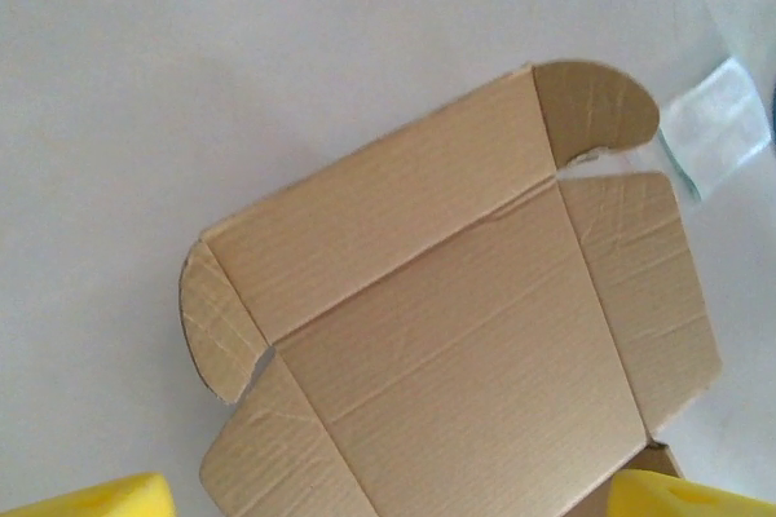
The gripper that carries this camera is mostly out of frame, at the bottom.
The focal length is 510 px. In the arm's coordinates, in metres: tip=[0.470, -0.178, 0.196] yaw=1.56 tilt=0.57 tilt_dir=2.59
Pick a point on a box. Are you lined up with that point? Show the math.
Box: at (467, 328)
Where the gripper would land: (307, 414)
Offset right in the picture ≈ 0.067 m
Offset up in the picture ≈ 0.031 m
Picture right, in the arm's axes = (cos(yaw), sin(yaw)) = (cos(1.56), sin(1.56)) = (0.011, 1.000)
Picture up, in the arm's axes = (-sin(yaw), cos(yaw)) = (-1.000, 0.011)
Move = offset right · picture right + offset up · picture up = 0.067 · (0.011, 1.000) + 0.031 · (-1.000, 0.011) = (-0.030, 0.067) m
New position = tip + move = (0.470, -0.178) + (-0.030, 0.067) = (0.440, -0.111) m
Distance to move = √((-0.030)² + 0.067²) = 0.073 m
Lined up (within 0.02 m)? 0.073 ≥ 0.02, so no
